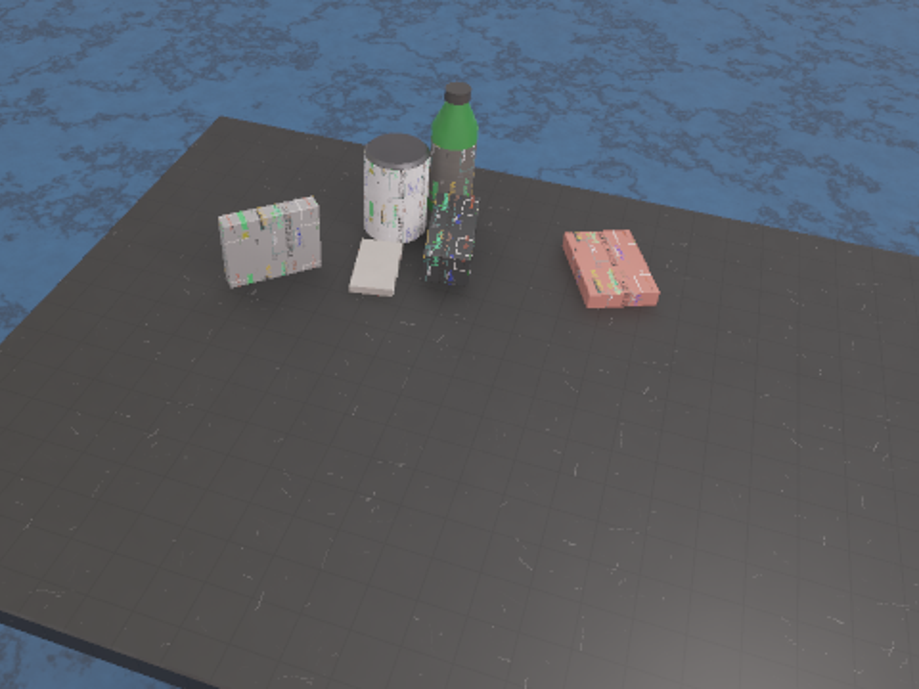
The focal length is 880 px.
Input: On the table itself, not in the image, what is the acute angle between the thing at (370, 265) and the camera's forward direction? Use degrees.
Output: 1
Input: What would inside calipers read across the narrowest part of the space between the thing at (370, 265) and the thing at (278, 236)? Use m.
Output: 0.039
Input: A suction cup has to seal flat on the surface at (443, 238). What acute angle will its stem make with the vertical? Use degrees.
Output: 0
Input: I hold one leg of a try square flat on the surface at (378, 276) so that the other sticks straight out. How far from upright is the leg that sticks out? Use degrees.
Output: 0
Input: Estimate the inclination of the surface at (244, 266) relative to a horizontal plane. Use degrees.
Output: 90
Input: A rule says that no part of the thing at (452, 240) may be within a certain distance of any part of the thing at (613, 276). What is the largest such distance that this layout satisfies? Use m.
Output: 0.104
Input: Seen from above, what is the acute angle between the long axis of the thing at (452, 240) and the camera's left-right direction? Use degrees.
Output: 85
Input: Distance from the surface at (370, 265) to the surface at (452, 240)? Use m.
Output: 0.097
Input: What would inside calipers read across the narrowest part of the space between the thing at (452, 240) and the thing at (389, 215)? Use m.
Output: 0.008
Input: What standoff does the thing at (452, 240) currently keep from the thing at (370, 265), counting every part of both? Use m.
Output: 0.029
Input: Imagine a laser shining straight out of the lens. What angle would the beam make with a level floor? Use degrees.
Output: 44
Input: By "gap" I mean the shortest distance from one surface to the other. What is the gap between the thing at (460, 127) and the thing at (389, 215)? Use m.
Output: 0.021
